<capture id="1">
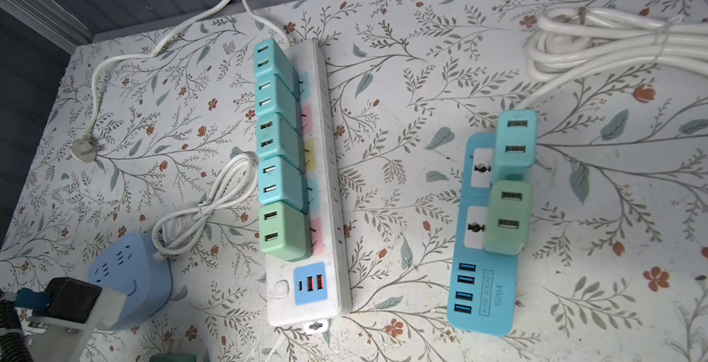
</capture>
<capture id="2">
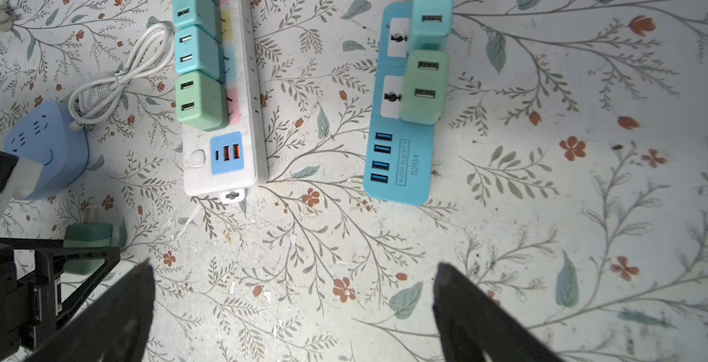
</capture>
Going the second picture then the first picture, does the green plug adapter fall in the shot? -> yes
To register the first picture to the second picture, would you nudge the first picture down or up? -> up
